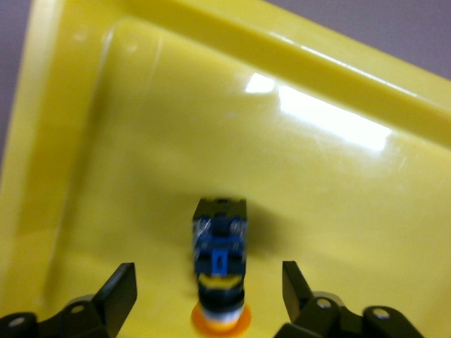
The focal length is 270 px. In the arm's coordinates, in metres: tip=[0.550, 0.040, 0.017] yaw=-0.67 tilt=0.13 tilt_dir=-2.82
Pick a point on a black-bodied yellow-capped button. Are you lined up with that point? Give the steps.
Black-bodied yellow-capped button: pixel (220, 271)
Where the gripper would land: (209, 269)
Gap right in the picture ~ 0.008 m
Gap up in the picture ~ 0.009 m
Picture right, in the arm's axes = (cos(yaw), sin(yaw)) = (cos(-0.67), sin(-0.67)) = (0.784, -0.621)
Picture up, in the arm's axes = (-sin(yaw), cos(yaw)) = (0.621, 0.784)
Move = gap right * picture right + gap up * picture up = 0.008 * (0.784, -0.621) + 0.009 * (0.621, 0.784) = (0.012, 0.002) m
New position = tip + move = (0.550, 0.040) + (0.012, 0.002) = (0.562, 0.042) m
Distance to move = sqrt(0.012**2 + 0.002**2) = 0.012 m
Lined up (within 0.02 m)? 0.012 < 0.02, so yes
